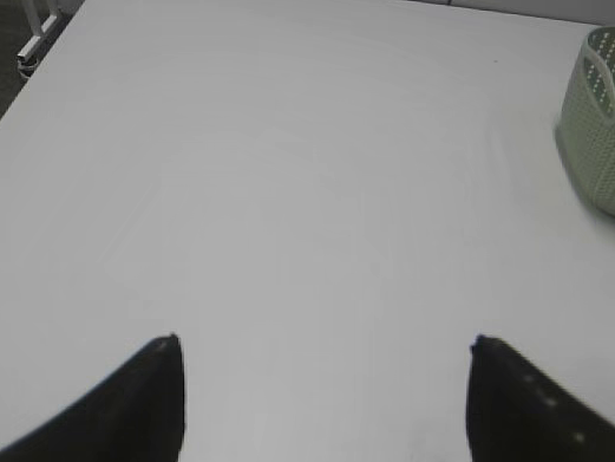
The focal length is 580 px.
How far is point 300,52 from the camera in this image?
593 millimetres

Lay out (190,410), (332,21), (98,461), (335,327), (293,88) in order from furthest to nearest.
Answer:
1. (332,21)
2. (293,88)
3. (335,327)
4. (190,410)
5. (98,461)

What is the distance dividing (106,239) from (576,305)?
0.34 m

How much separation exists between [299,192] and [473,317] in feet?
0.55

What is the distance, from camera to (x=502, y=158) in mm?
517

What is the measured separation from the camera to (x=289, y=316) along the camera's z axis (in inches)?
15.58

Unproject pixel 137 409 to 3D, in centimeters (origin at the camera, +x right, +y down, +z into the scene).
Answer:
(-2.7, 2.8, 9.4)

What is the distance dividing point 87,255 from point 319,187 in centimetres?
18.4

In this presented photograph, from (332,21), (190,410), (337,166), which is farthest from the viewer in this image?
(332,21)

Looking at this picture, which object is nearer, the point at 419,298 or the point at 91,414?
the point at 91,414

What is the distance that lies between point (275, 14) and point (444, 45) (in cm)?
18.6

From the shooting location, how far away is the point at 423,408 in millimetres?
362

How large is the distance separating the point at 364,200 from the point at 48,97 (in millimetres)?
293

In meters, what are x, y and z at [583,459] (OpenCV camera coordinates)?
(0.036, 0.029, 0.075)

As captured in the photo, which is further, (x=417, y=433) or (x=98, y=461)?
(x=417, y=433)

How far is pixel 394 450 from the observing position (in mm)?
344

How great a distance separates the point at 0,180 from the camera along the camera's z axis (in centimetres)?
45.2

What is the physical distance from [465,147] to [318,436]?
0.30 meters

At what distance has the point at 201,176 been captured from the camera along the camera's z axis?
47.2cm

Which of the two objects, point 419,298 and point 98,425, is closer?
point 98,425

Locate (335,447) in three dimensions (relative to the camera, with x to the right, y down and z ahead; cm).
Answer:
(1.7, 12.7, 34.3)

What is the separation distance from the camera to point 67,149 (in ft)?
1.57

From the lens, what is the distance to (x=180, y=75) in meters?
0.55
